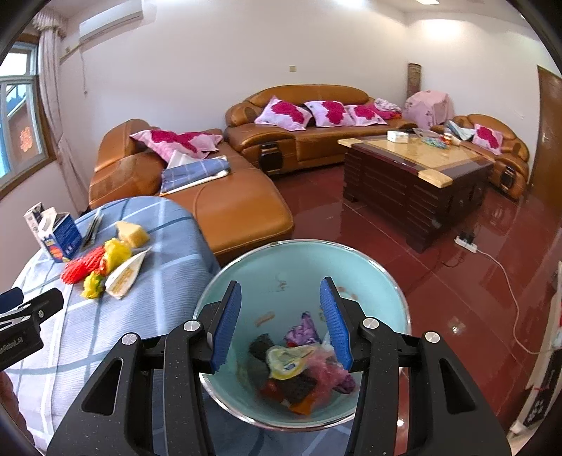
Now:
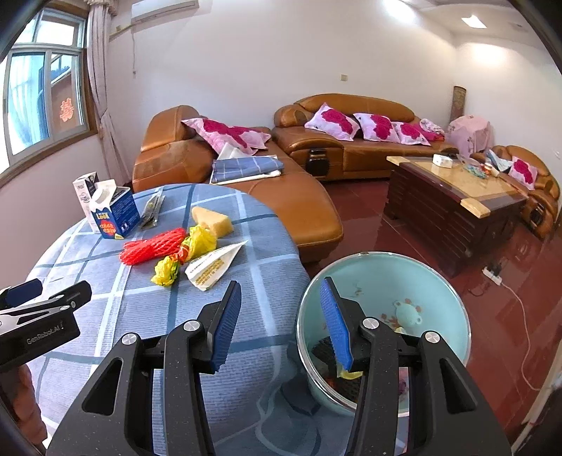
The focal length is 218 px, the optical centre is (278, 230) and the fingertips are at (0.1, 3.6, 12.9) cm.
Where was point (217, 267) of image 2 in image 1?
[128, 276]
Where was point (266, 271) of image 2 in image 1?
[166, 275]
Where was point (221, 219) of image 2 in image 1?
[135, 229]
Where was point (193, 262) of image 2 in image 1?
[112, 274]
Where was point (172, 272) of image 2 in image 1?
[96, 285]
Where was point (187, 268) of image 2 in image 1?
[107, 279]
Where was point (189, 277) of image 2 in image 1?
[106, 288]
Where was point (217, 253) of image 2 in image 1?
[127, 262]
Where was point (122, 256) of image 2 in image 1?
[62, 277]
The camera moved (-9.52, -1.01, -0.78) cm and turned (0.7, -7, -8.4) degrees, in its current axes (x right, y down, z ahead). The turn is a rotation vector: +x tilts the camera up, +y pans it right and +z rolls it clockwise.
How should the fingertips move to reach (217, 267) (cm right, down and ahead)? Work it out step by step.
Match in image 1: (128, 276)
Lens distortion: too large to triangulate
Depth ~ 25.0 cm
Right of the camera ~ -7.3 cm
Down from the camera ~ 4.5 cm
From the fingertips = (right, down, depth) - fingertips = (-7.3, 4.5, 25.0) - (0.1, 3.6, 12.9) = (-7.4, 0.9, 12.1) cm
Between the fingers? no
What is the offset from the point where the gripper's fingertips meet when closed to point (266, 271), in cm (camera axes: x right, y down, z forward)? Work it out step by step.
Match in image 1: (166, 275)
Lens distortion: too large to triangulate
Depth ~ 25.0 cm
Right of the camera = (x - centre x) * depth / focal length = (266 - 278) * 25.0 / 218 = -1.4 cm
Down from the camera = (y - centre y) * depth / focal length = (271 - 230) * 25.0 / 218 = 4.7 cm
From the fingertips = (right, down, depth) - fingertips = (-1.4, 4.7, 25.0) - (0.1, 3.6, 12.9) = (-1.5, 1.1, 12.1) cm
Between the fingers? no
